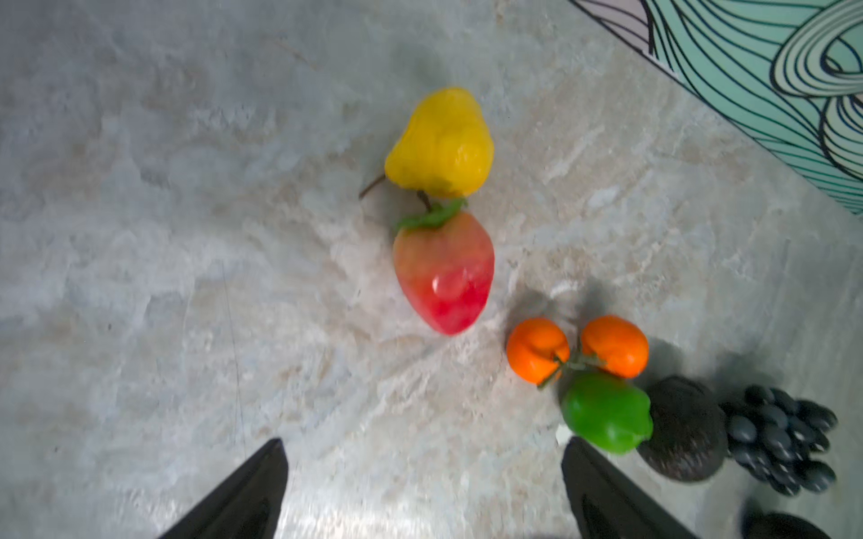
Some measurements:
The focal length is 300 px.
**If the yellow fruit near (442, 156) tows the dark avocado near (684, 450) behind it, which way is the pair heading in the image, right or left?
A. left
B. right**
A.

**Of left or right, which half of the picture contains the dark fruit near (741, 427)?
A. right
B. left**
A.

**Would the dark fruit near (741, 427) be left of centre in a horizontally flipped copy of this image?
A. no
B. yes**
B.

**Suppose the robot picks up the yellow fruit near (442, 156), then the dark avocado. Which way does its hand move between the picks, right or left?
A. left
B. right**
B.

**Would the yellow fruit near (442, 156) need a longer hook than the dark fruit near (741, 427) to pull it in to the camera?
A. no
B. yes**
A.

